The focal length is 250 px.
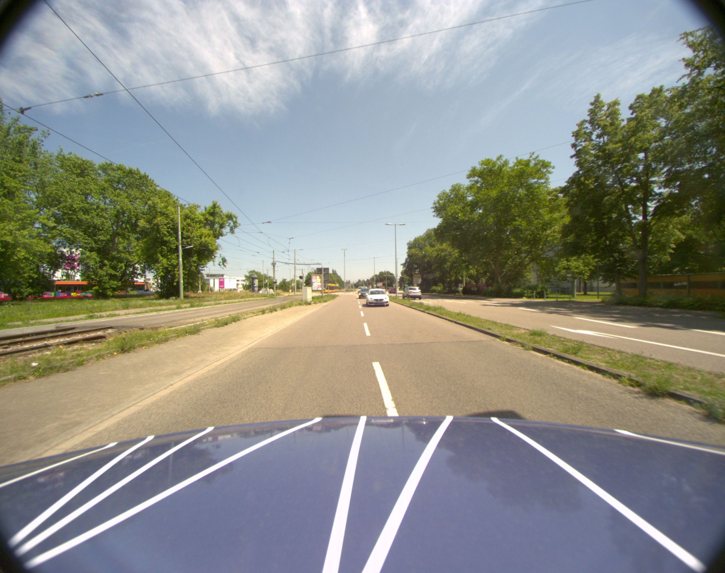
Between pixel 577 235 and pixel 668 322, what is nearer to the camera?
pixel 668 322

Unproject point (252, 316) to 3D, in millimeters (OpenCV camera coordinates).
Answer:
(-6175, 1480, 14071)

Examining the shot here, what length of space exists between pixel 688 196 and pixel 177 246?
44.3 metres

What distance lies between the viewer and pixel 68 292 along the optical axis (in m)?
45.1

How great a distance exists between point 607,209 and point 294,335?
22431 mm

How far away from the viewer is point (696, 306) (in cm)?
1449

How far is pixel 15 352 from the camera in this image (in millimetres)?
7547

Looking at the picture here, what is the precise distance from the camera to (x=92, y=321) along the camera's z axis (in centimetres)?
1240

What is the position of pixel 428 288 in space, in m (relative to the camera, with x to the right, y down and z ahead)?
(17.34, -0.24, 67.81)

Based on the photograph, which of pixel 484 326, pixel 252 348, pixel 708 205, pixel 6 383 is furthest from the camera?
pixel 708 205

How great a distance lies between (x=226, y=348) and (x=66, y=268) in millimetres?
49313

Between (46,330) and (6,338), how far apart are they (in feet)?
3.90

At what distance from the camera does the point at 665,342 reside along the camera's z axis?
289 inches

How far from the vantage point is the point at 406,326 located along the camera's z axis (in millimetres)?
10896

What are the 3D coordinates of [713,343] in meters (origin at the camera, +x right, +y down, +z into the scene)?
(10.02, 1.55, 7.30)

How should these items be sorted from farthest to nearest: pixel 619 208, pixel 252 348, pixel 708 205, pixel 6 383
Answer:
pixel 619 208, pixel 708 205, pixel 252 348, pixel 6 383

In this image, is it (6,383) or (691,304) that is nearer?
(6,383)

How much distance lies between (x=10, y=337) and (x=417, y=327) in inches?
587

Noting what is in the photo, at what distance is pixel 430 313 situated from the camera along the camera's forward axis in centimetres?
1438

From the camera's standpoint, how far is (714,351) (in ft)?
20.9

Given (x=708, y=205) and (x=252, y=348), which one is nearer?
(x=252, y=348)

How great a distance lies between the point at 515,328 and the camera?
32.3 feet

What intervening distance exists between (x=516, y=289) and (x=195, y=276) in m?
40.7
